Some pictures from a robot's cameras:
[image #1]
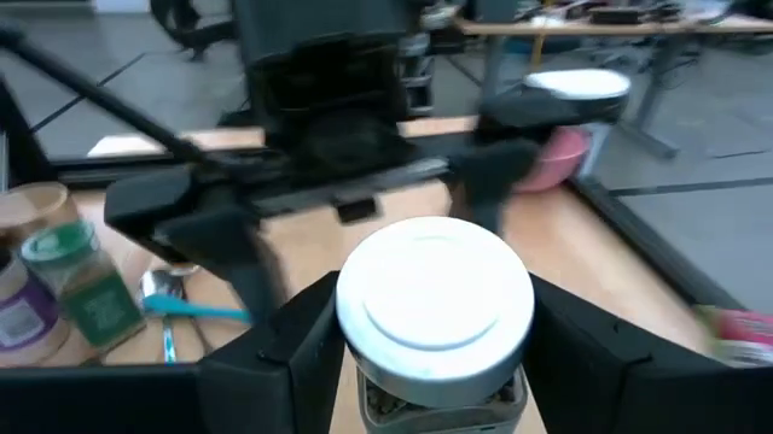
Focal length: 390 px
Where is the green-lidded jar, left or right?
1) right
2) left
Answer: 2) left
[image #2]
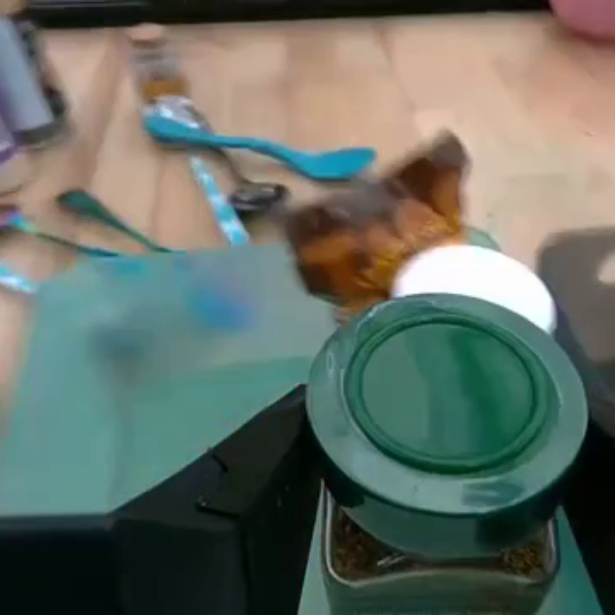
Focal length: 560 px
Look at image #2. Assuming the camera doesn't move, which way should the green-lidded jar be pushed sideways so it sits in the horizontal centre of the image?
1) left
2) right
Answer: 1) left
